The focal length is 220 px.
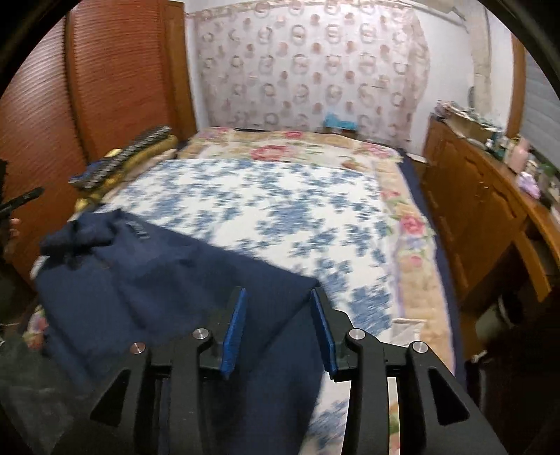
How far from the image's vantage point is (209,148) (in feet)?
3.851

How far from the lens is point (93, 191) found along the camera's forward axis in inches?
14.24

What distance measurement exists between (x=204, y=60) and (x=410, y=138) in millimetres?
2184

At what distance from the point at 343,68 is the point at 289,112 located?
69.7 cm

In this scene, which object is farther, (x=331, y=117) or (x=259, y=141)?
(x=331, y=117)

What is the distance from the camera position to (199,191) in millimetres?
323

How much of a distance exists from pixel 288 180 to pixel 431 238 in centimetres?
52.9

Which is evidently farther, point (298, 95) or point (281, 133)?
point (298, 95)

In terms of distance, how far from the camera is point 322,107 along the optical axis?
5.716 ft

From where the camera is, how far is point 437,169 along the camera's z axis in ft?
4.540

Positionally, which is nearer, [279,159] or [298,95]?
[279,159]

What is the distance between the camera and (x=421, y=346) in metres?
0.061

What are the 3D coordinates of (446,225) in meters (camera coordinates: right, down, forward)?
(1.184, -0.100, 1.220)

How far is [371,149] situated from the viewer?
45.15 inches

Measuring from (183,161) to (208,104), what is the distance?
2.077 meters

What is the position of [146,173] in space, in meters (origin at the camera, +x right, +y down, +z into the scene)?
(-0.292, -0.144, 0.402)

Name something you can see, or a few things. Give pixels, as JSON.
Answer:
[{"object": "wooden dresser", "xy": [480, 210]}]

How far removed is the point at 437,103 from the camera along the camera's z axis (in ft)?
4.012
